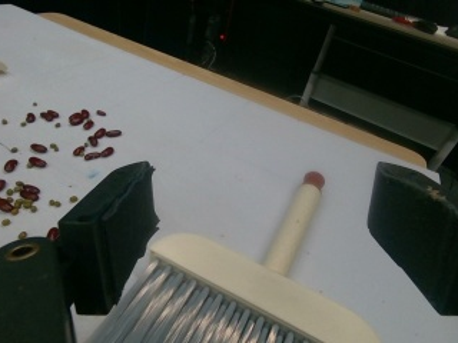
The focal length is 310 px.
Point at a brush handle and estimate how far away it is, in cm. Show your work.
Position in the image: (282, 252)
Edges: (285, 217), (307, 227)
Span in pixels = √((307 - 285)² + (227 - 217)²) = 24 px
Physical span ≈ 2.1 cm
Distance = focal length × physical span / span in pixels = 310 × 2.1 / 24 = 27.1 cm
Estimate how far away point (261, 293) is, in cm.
20.6
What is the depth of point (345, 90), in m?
1.61
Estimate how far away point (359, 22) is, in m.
1.00
